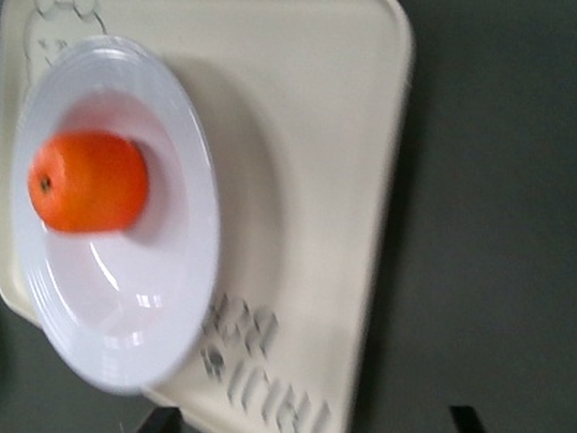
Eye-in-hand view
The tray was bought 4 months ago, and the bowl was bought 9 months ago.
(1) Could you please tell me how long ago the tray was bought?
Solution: 4 months ago
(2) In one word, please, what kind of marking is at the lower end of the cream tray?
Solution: Lettering
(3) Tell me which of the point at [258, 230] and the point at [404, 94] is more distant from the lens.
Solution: The point at [258, 230].
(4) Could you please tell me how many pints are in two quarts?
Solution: There are four pints in two quarts.
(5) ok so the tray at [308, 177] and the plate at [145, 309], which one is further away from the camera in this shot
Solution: The plate.
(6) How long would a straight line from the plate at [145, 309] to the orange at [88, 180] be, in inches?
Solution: Roughly 4.0 in.
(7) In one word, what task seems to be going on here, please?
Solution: Placing
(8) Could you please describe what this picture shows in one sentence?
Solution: An orange fruit sits in a white oval bowl that rests on a cream tray with printed markings, all on a dark surface.
